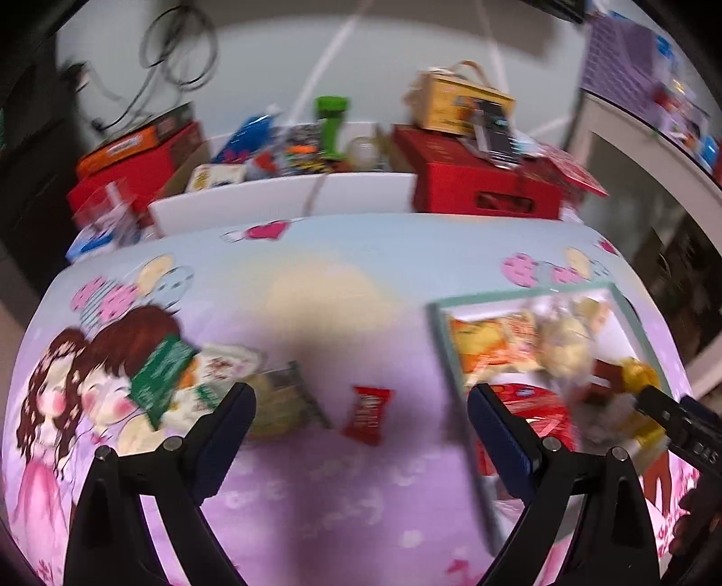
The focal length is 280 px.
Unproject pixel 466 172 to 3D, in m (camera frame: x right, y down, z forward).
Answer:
(0.178, -0.229, 0.397)

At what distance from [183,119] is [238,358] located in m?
0.574

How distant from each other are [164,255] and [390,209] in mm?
326

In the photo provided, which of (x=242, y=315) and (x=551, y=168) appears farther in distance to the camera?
(x=551, y=168)

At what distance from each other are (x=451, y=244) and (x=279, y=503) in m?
0.326

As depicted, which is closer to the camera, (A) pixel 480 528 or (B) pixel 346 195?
(A) pixel 480 528

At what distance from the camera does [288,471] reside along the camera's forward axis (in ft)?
0.547

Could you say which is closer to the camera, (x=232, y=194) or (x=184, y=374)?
(x=184, y=374)

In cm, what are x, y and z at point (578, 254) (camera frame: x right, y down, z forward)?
(34.4, -8.8, 33.0)

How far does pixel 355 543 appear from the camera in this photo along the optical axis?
0.449 feet

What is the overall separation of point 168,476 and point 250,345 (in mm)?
182

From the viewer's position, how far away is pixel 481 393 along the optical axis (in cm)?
9.5

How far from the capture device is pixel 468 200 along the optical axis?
424 millimetres

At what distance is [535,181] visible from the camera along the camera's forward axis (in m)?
0.415

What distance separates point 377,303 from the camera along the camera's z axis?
26.2cm

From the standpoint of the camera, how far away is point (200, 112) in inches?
17.39

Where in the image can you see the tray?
(440, 334)

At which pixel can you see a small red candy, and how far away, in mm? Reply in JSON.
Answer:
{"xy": [368, 415], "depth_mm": 185}

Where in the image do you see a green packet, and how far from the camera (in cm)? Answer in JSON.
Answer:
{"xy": [163, 374], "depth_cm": 17.8}

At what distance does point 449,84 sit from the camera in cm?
39.2
